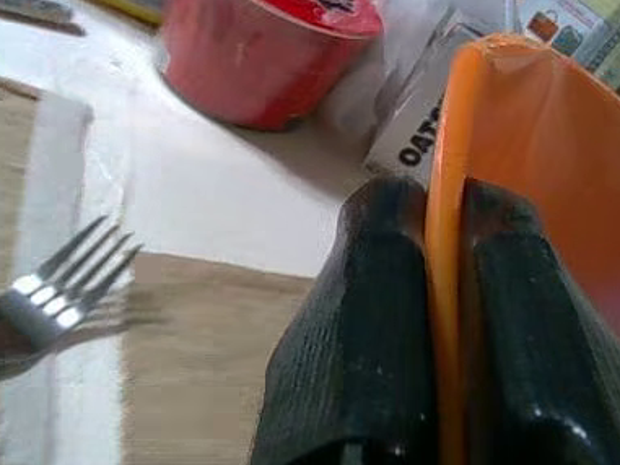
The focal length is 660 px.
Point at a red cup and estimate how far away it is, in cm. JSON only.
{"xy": [264, 25], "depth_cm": 31.7}
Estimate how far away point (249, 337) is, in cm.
26.1
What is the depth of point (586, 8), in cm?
38.4
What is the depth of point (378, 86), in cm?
36.3
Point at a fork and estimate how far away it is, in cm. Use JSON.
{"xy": [13, 317], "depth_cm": 21.5}
